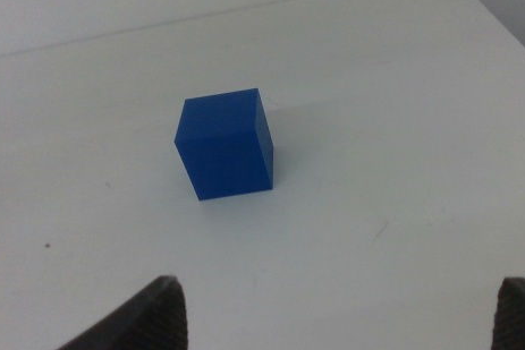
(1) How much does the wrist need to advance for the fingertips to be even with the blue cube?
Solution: ~8.0 inches.
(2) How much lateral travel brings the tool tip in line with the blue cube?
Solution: Left: 2.4 inches.
